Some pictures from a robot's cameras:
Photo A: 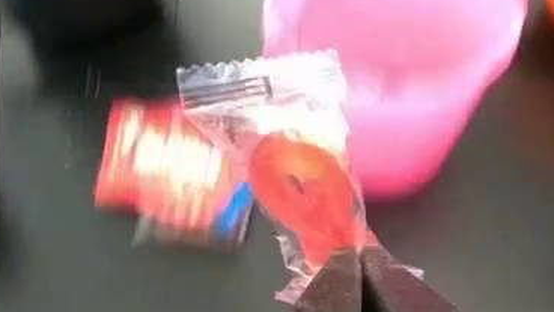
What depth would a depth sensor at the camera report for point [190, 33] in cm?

45 cm

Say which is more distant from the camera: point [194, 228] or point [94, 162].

Point [94, 162]

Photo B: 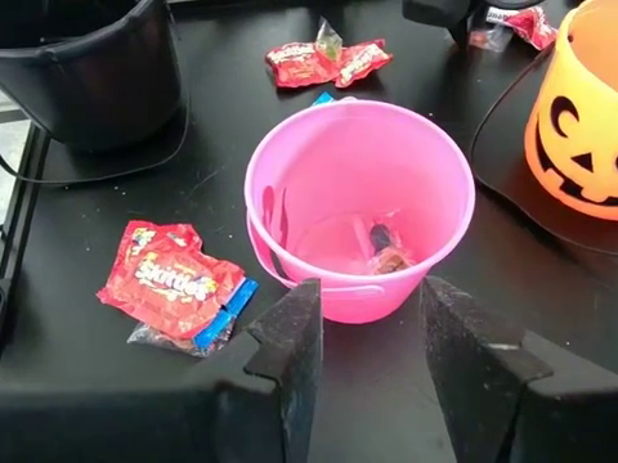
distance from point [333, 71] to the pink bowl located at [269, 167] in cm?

25 cm

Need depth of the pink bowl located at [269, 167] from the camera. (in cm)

29 cm

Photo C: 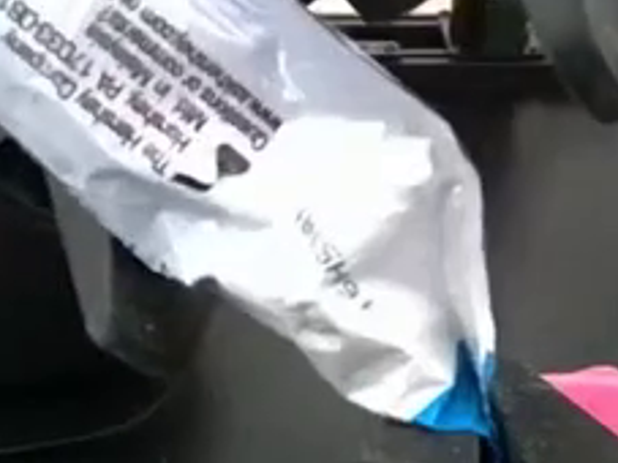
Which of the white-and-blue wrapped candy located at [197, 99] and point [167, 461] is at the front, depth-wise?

The white-and-blue wrapped candy located at [197, 99]

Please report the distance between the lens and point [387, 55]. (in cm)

59 cm

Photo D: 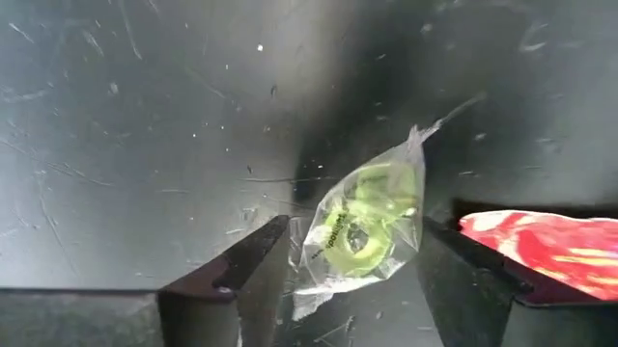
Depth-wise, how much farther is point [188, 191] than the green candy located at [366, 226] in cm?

2 cm

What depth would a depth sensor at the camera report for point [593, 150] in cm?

10 cm

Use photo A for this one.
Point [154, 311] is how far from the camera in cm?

31 cm

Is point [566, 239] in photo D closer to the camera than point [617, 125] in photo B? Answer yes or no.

Yes

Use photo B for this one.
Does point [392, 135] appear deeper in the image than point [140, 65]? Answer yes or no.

No

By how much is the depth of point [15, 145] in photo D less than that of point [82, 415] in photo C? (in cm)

26 cm

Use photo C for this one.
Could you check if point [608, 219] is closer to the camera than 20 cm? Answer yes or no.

No

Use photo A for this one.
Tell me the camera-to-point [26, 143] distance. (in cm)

40 cm

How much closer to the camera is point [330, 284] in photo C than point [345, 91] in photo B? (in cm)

39 cm

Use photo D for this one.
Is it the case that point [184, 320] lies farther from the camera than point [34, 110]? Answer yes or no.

No

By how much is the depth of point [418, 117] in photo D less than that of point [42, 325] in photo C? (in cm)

26 cm

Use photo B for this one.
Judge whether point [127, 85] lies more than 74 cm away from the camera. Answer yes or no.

No

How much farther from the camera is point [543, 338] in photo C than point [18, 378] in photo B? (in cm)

10 cm

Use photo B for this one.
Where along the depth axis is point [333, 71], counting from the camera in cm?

49 cm

